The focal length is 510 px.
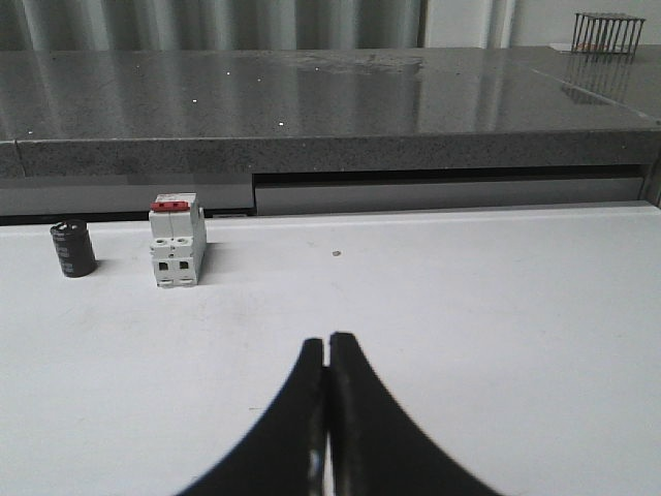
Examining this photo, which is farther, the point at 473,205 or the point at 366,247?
the point at 473,205

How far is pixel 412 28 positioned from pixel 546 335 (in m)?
0.833

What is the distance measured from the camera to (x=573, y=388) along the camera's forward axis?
351 mm

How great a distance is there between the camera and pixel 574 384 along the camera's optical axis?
35.3 cm

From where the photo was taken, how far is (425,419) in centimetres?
32.7

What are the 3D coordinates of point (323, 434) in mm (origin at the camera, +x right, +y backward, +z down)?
(-1, -82, 32)

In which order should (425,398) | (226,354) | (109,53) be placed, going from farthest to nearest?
(109,53), (226,354), (425,398)

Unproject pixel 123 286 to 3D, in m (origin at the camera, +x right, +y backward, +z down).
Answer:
(-0.183, -0.460, 0.046)

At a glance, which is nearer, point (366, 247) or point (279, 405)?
point (279, 405)

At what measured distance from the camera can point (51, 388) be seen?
1.153 ft

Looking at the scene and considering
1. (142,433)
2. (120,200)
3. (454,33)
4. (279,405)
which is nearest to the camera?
(279,405)

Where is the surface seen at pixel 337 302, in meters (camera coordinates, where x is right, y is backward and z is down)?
(0.009, -0.437, 0.057)

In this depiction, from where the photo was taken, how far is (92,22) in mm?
999

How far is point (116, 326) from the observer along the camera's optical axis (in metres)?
0.411

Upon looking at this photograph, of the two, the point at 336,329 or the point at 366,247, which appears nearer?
the point at 336,329

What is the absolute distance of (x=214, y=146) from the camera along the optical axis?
53.0cm

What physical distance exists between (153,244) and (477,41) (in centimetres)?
89.4

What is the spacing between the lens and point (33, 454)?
304mm

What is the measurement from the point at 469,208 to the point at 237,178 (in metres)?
0.272

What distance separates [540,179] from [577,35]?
0.630 meters

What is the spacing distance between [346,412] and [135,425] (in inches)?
11.27

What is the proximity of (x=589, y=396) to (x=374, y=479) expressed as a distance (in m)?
0.338

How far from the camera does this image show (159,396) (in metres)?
0.345
